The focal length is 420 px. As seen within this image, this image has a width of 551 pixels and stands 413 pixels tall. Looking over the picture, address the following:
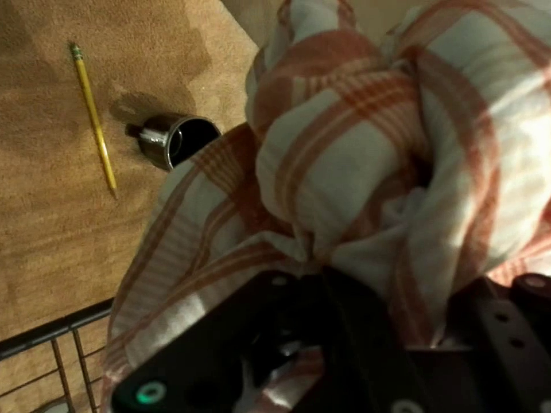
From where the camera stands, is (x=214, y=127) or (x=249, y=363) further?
(x=214, y=127)

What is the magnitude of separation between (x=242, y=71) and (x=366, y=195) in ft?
1.647

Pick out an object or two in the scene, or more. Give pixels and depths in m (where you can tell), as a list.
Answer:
- cloth (356, 149)
- tan-covered table (14, 246): 0.461 m

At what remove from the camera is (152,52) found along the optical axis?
0.490 m

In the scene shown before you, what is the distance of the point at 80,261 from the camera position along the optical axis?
1.681 ft

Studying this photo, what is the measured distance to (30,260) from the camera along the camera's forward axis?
0.476m

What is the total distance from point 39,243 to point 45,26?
22.4 cm

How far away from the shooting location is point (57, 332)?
1.219 ft

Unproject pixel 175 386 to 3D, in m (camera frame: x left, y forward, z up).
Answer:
(0.019, 0.083, -0.035)

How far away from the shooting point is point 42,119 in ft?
1.444

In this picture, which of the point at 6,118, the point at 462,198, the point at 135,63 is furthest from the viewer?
the point at 135,63

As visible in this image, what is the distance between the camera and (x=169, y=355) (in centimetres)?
9.1

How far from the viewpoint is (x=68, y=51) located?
0.437m

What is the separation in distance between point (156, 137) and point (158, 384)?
1.355 feet

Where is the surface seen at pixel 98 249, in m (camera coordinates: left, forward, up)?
(0.214, 0.523, -0.052)

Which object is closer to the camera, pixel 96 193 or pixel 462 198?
pixel 462 198

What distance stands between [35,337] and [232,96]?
14.36 inches

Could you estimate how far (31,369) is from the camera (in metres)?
0.508
